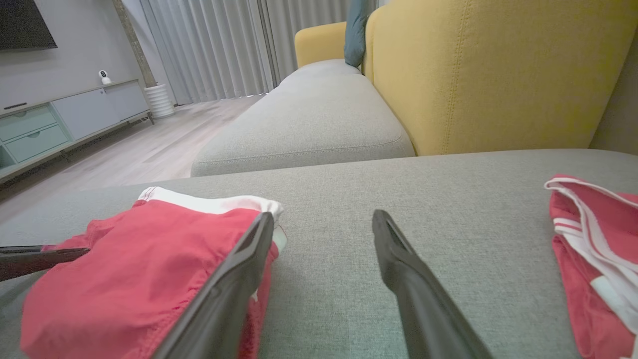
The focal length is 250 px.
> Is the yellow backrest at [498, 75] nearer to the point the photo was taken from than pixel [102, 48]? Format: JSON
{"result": true}
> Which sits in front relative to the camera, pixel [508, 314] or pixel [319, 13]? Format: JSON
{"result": "pixel [508, 314]"}
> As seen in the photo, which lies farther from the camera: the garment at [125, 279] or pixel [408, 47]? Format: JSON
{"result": "pixel [408, 47]"}
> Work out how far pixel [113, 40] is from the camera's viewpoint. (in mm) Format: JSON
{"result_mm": 2626}
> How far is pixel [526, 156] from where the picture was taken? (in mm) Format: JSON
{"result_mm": 335}
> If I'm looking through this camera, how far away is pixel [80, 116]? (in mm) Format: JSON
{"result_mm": 1960}
